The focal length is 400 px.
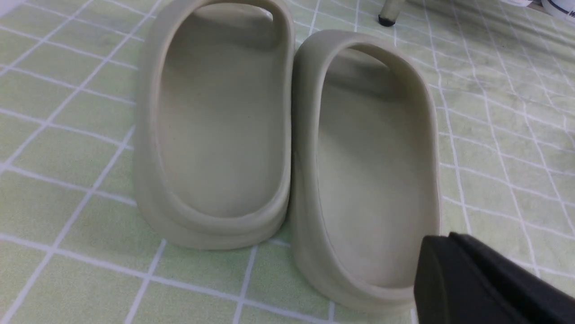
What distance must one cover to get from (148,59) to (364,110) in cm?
15.3

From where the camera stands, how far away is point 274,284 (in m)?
0.22

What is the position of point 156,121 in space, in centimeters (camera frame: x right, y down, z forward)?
(-7.4, -2.5, 22.6)

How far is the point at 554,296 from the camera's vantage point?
8.5cm

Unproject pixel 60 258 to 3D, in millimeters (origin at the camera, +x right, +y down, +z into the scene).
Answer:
(-110, 44, 196)

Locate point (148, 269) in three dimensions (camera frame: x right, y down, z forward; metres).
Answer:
(-0.071, 0.051, 0.204)

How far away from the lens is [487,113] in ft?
1.32

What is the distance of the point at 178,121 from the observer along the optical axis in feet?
0.83

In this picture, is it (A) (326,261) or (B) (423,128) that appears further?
(B) (423,128)

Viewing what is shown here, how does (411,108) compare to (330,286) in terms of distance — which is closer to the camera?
(330,286)

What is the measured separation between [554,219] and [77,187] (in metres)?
0.34

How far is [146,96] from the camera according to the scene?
0.775 feet

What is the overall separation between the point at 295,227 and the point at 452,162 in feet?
0.56

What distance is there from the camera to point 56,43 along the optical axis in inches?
11.90

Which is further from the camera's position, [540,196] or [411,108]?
[540,196]

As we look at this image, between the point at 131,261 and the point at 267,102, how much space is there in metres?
0.13

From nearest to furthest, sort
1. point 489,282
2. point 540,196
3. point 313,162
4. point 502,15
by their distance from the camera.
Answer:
point 489,282, point 313,162, point 540,196, point 502,15

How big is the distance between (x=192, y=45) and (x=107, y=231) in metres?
0.15

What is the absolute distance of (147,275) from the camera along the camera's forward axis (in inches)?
7.93

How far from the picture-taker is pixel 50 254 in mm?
196

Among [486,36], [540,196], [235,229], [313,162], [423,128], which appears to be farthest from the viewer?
[486,36]

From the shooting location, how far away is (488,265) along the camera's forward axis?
9.8 centimetres

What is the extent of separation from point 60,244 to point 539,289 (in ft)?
0.66
